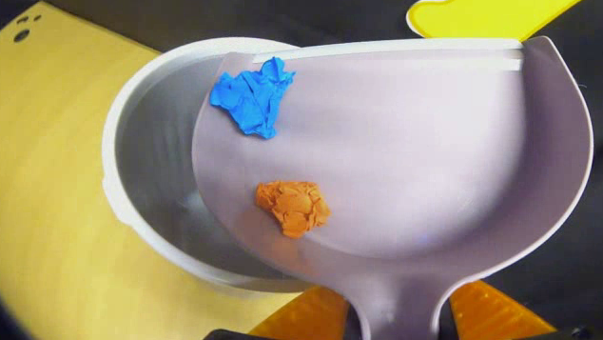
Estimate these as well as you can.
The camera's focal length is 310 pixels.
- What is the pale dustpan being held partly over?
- A round, light-rimmed bin
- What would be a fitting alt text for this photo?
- A gripper holds a pale dustpan with two crumpled scraps over a round bin.
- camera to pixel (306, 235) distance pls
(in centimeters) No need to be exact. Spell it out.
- Sixteen centimetres.
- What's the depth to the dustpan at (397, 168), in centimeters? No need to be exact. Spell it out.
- Fifteen centimetres.
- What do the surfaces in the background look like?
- There is a yellowish, wood-like surface on the left and a dark surface behind it and to the right.
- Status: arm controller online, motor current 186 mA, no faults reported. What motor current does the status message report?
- 186 mA
